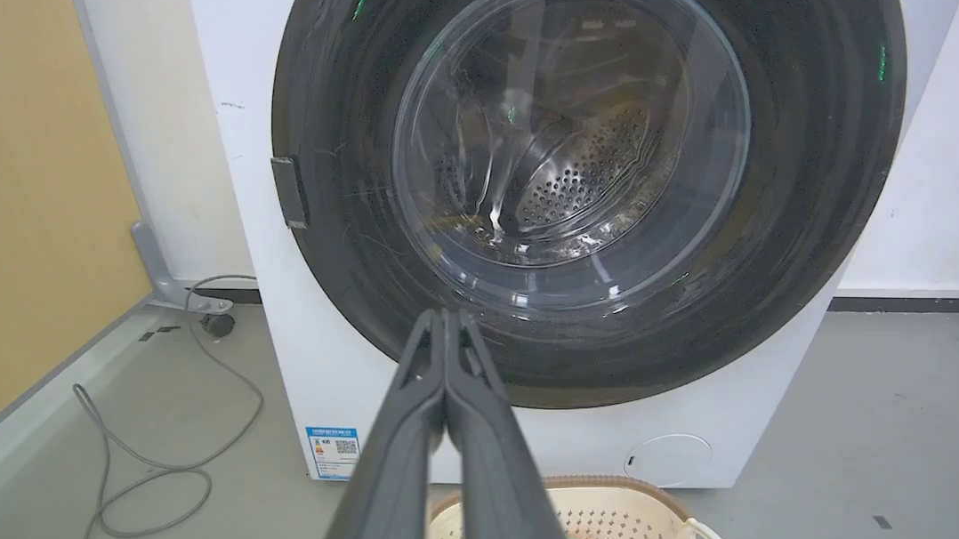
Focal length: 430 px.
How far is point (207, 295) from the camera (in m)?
1.084
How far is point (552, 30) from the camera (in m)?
0.354
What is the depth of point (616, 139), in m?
0.414
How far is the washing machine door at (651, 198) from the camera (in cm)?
35.3
